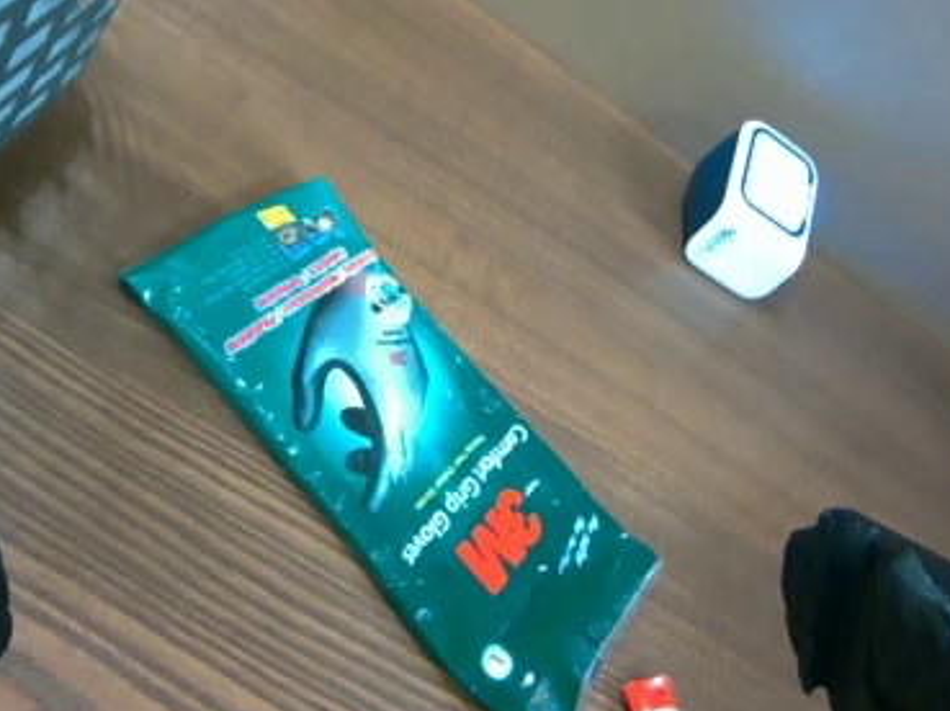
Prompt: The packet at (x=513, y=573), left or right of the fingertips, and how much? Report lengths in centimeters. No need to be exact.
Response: right 5

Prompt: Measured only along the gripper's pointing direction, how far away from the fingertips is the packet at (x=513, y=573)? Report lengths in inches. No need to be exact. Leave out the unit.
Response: 9

